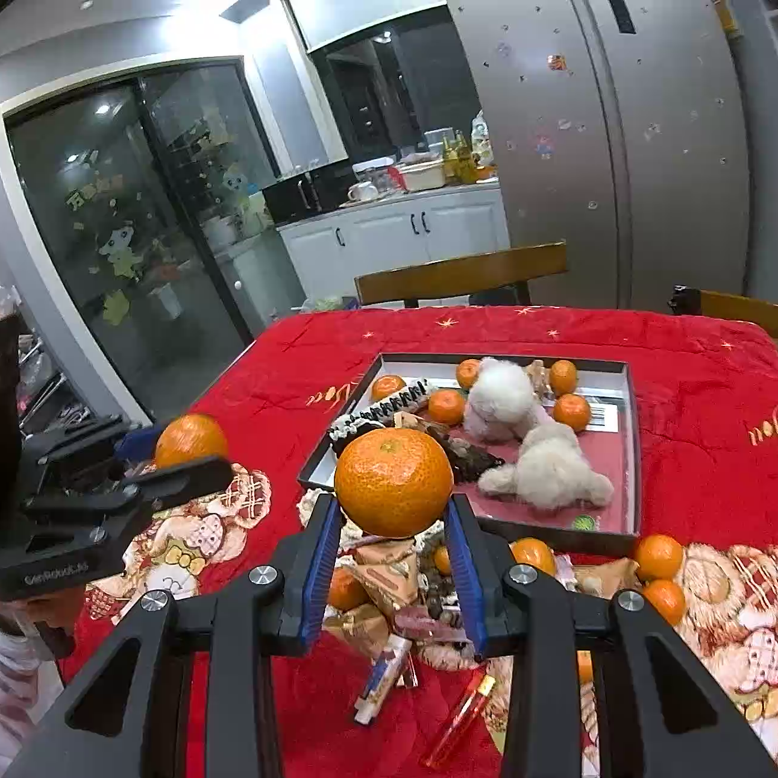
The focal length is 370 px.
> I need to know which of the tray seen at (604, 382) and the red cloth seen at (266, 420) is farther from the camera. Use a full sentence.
Of the tray seen at (604, 382) and the red cloth seen at (266, 420), the camera is farther from the red cloth.
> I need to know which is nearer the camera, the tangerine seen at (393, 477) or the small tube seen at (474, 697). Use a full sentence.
In this photo, of the tangerine seen at (393, 477) and the small tube seen at (474, 697), the one closer to the camera is the tangerine.
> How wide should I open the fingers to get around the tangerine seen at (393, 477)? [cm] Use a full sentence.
The width across the tangerine seen at (393, 477) works out to 3.7 cm.
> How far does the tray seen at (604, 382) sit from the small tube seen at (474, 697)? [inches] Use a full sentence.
The distance of the small tube seen at (474, 697) from the tray seen at (604, 382) is about 13.3 in.
